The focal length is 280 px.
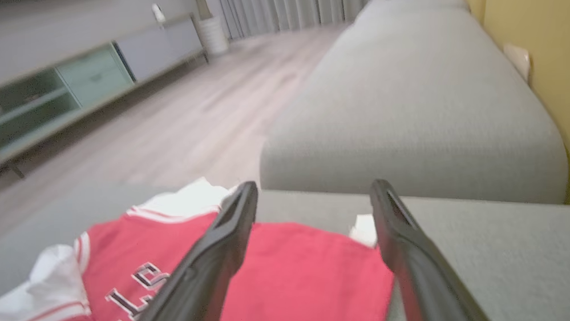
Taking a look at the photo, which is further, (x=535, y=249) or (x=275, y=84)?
(x=275, y=84)

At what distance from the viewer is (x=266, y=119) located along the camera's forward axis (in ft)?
5.03

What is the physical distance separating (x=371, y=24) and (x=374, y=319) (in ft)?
3.93

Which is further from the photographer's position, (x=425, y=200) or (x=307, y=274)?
(x=425, y=200)

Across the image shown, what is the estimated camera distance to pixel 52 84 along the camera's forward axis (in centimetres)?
186.6

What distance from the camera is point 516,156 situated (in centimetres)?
40.4

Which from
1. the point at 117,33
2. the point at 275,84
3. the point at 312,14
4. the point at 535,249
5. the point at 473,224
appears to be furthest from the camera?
the point at 312,14

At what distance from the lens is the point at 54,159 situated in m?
1.84

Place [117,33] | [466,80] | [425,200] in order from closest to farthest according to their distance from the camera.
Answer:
[425,200] → [466,80] → [117,33]

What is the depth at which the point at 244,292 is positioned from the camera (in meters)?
0.26

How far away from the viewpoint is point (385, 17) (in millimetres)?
1190

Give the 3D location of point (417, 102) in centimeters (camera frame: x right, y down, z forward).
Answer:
(25.6, -11.2, 52.7)

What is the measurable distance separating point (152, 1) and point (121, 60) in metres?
1.01

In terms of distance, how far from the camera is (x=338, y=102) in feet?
2.00

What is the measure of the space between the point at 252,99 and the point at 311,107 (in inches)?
50.04

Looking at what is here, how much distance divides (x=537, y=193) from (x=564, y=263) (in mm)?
257

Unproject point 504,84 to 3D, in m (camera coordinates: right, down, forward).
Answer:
(0.440, -0.154, 0.526)

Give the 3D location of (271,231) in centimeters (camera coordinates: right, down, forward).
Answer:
(-1.4, 7.9, 31.4)

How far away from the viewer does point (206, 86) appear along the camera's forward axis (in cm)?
233.0

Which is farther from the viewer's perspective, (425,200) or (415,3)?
(415,3)

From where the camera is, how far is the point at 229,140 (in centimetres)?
142.8

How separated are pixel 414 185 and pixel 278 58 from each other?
91.36 inches

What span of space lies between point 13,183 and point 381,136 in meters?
2.10
